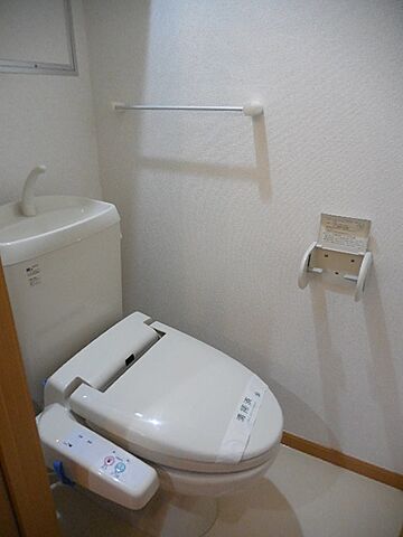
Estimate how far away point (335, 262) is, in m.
0.894
